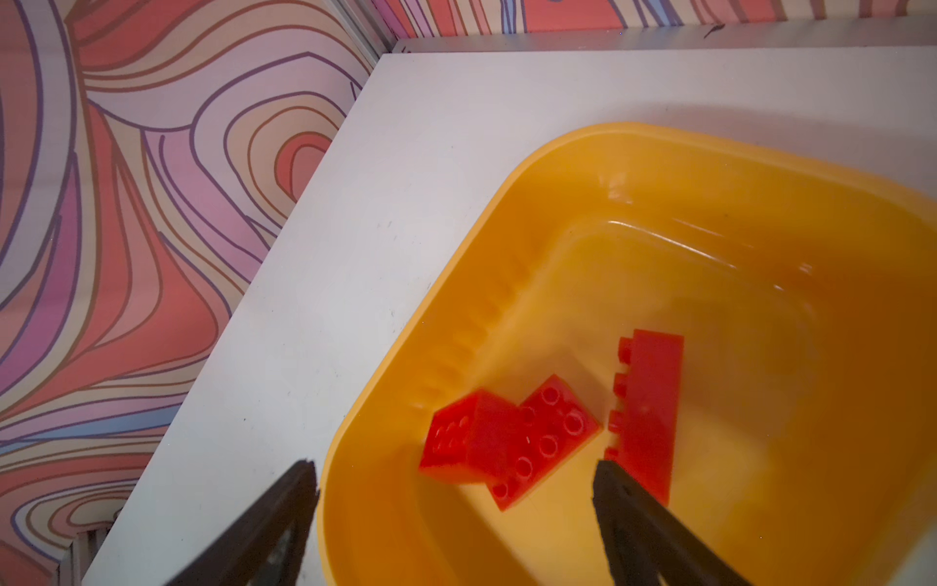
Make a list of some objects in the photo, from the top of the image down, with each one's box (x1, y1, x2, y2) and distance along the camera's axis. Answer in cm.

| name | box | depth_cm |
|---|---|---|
| yellow plastic bin | [317, 124, 937, 586] | 14.2 |
| red toy brick | [605, 330, 684, 506] | 13.4 |
| red toy brick | [489, 375, 601, 511] | 16.5 |
| red toy brick | [419, 390, 521, 483] | 16.4 |

